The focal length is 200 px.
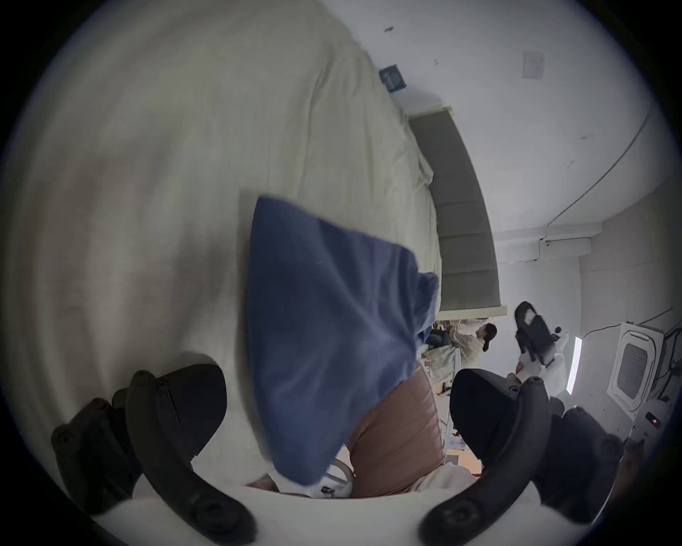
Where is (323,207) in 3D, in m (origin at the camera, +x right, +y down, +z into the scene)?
(-0.016, -0.056, 0.164)

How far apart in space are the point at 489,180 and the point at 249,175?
2506 millimetres

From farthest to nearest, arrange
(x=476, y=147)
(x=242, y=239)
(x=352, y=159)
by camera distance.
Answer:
(x=476, y=147)
(x=352, y=159)
(x=242, y=239)

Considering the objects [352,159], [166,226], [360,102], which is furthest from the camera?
[360,102]

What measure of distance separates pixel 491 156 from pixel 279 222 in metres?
2.106

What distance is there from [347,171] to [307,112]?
3.16 inches

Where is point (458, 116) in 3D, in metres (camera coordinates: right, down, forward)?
(0.789, -1.061, 0.923)

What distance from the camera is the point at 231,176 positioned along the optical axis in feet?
0.293

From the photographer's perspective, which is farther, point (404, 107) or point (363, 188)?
point (404, 107)

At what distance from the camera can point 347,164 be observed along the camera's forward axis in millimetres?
212

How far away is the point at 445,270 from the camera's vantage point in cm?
79.9

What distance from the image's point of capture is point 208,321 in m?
0.076

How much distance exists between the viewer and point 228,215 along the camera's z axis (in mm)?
89

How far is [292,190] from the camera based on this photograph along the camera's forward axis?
0.132 metres

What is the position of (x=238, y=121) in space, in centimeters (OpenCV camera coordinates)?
(-6.3, -9.3, 8.9)

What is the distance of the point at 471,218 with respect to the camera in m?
0.754

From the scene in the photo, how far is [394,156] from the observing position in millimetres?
440

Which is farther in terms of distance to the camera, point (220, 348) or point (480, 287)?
point (480, 287)

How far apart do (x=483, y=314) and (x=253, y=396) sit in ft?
2.985

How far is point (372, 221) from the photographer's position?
0.263m

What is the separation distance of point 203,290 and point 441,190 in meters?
1.003

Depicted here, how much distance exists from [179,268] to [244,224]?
4.3 cm
